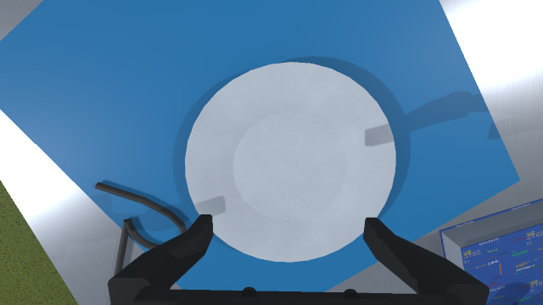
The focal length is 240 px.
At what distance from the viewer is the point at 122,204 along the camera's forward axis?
0.798 ft

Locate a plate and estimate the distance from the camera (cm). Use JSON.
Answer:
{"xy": [290, 161], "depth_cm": 23.1}

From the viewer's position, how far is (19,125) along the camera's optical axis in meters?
0.220

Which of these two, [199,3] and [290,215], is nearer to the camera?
[199,3]

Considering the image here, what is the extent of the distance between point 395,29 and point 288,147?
0.138m

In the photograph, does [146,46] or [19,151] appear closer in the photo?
[146,46]

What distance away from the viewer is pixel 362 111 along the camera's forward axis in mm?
211

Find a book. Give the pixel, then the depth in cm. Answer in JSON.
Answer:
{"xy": [501, 252], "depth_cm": 23.2}

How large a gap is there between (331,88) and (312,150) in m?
0.059

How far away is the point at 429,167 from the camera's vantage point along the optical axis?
240 millimetres

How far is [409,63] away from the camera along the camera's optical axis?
0.699 ft

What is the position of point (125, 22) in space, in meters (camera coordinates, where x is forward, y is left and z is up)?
(0.200, 0.122, 0.109)

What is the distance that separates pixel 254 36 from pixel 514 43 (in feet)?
0.753

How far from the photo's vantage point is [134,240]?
0.834ft

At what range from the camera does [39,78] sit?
21.0 centimetres

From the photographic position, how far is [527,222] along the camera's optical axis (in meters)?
0.234

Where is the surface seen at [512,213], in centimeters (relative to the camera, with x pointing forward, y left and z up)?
(24.9, -25.1, -6.4)

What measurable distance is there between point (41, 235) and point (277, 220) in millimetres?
248

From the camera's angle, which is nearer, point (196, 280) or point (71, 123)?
point (71, 123)
